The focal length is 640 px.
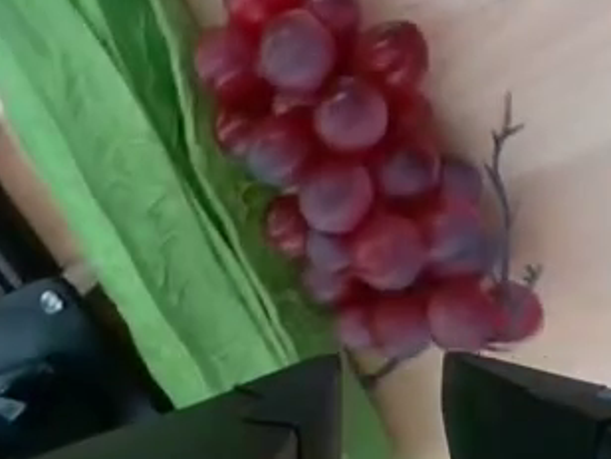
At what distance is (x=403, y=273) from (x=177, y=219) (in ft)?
0.223

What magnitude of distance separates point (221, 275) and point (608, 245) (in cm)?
11.2

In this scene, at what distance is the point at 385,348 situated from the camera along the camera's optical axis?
0.610 ft

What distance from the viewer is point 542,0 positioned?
160 millimetres

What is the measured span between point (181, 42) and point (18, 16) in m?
0.043

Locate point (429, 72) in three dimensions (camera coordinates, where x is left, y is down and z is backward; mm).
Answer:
(-34, -43, -179)

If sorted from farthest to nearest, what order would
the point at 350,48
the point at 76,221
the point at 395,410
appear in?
1. the point at 395,410
2. the point at 76,221
3. the point at 350,48

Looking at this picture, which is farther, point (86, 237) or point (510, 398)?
point (86, 237)

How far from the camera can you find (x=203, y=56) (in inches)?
6.89

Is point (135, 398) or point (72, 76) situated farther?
point (135, 398)

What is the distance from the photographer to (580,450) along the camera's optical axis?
63 mm

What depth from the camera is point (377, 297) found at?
183 millimetres

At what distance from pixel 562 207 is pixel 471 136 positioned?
1.30 inches

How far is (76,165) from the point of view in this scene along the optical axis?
0.605ft

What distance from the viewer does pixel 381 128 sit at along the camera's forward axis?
155 mm

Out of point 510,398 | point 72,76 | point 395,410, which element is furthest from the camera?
point 395,410

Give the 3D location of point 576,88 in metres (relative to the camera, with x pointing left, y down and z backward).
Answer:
(-0.070, -0.036, -0.166)

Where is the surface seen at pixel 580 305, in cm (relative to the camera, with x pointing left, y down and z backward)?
(-8.5, 2.3, -19.3)

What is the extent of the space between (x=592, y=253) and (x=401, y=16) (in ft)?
0.283

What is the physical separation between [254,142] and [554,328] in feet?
0.368

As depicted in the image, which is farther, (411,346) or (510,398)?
(411,346)

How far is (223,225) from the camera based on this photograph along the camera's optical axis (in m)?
0.195

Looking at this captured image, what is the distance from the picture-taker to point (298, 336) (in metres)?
0.194
